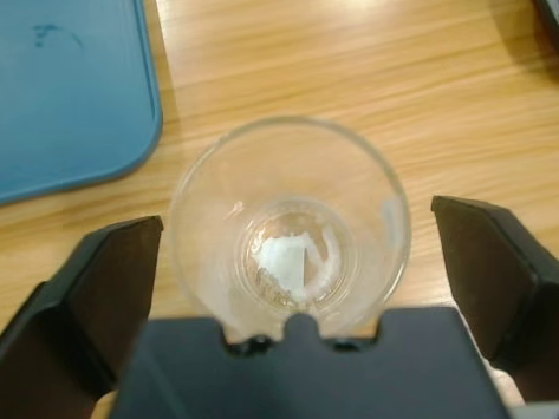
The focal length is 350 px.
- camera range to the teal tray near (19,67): 22.8 centimeters
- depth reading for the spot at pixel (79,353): 7.7 centimeters
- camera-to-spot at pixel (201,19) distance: 22.9 centimeters
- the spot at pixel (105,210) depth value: 20.1 centimeters
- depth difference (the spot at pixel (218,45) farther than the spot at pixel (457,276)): 12.2 centimeters
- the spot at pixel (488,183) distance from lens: 18.8 centimeters
